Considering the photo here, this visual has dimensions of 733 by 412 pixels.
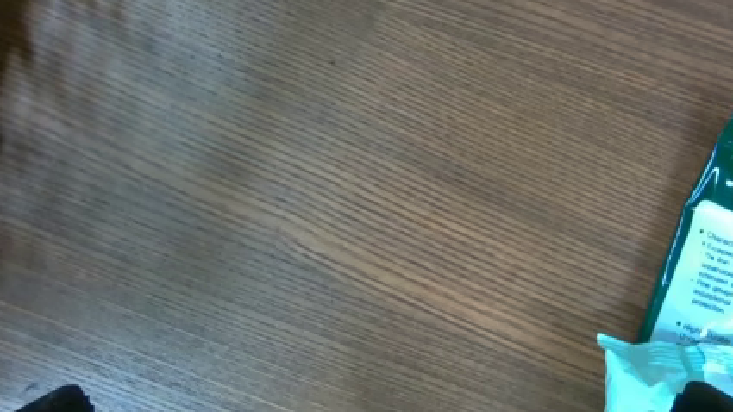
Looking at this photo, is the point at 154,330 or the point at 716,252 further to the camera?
the point at 154,330

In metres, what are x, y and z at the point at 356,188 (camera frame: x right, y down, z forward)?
(-0.004, -0.007, 0.217)

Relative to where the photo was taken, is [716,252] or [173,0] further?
[173,0]

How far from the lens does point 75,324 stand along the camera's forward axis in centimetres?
22.5

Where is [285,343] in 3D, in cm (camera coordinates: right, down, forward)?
(-3.1, 5.4, 21.8)

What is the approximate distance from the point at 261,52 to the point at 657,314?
179 mm

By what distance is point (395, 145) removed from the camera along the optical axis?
0.216 metres

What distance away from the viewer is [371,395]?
21.6 centimetres

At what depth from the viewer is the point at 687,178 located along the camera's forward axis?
20.8 cm

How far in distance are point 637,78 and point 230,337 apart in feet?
0.610

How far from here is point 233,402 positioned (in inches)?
8.65

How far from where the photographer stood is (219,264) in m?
0.221

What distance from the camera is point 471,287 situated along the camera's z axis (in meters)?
0.213

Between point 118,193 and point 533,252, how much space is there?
16.4cm

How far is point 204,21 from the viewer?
22.2cm

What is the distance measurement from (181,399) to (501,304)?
131 mm

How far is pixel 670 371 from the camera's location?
0.599 ft

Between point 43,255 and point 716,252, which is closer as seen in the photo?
point 716,252

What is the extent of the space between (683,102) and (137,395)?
24.1cm

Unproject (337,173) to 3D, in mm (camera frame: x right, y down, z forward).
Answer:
(-11, -13, 218)

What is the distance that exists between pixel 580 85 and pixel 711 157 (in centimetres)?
5.5
